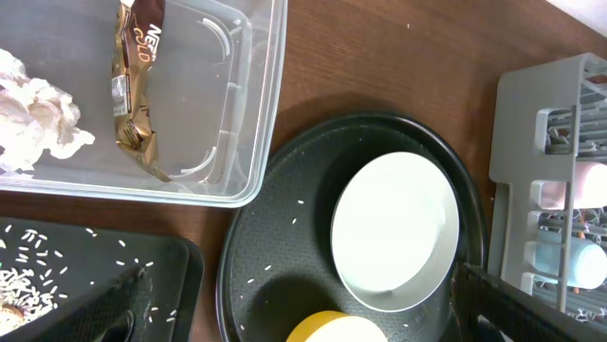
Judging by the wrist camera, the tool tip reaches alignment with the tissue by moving up.
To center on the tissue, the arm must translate left.
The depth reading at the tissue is 20.8 centimeters.
